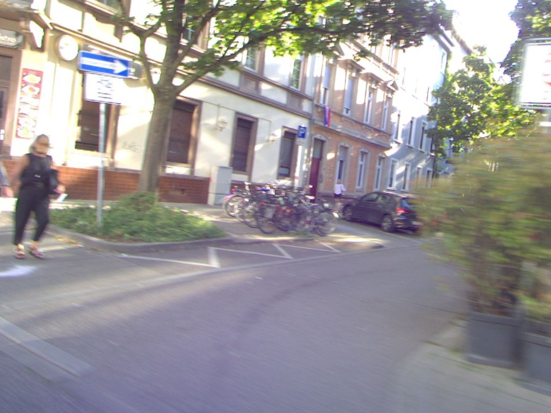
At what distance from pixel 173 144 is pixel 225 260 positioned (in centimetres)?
861

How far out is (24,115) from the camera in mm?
12078

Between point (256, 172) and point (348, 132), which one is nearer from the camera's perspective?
point (256, 172)

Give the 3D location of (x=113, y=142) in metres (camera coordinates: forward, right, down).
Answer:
(13.86, -4.59, -1.77)

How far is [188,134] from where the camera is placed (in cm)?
1626

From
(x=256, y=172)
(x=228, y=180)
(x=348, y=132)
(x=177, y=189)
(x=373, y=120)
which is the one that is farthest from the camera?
(x=373, y=120)

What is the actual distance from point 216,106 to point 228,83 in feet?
3.31

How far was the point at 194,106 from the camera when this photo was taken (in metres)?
16.2

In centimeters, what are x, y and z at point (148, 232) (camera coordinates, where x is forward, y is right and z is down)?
(836, -218, 43)

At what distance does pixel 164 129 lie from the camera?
10.3 meters

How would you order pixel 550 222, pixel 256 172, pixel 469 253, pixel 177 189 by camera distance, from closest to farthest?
pixel 550 222
pixel 469 253
pixel 177 189
pixel 256 172

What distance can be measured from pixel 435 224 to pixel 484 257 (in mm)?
557

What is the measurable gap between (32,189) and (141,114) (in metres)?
8.65

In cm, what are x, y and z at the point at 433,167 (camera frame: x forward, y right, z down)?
(3750, 1313, -309)

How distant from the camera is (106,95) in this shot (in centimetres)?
803

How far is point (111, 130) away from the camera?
45.4 feet

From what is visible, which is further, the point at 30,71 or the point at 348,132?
the point at 348,132

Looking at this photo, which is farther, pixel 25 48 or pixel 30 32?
pixel 25 48

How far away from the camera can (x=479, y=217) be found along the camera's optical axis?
422 centimetres

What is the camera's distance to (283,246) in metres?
10.5

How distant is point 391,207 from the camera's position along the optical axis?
56.3 ft

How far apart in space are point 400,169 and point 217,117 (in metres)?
18.1

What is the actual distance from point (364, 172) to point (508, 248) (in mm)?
24032
